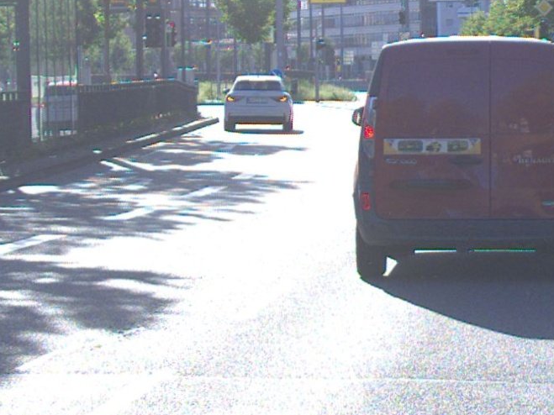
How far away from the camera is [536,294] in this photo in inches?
795

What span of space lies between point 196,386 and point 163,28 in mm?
59979

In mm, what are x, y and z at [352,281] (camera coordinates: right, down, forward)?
(573, 555, 21745)

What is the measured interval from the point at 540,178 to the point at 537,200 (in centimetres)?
16

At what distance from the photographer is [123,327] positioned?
58.7 feet

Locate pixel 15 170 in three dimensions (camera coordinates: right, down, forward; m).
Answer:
(-3.57, -0.50, 39.68)

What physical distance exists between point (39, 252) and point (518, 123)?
240 inches

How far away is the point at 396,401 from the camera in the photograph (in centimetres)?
1390

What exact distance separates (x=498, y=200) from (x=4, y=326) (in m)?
4.18

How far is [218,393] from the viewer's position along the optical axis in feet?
46.5

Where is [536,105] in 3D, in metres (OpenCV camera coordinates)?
(1.83, -0.72, 20.21)

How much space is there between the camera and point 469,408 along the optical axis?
45.1 feet

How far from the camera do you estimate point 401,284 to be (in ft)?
68.4

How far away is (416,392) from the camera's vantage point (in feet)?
47.1

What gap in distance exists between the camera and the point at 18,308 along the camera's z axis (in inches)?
749

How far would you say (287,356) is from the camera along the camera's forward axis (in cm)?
1617
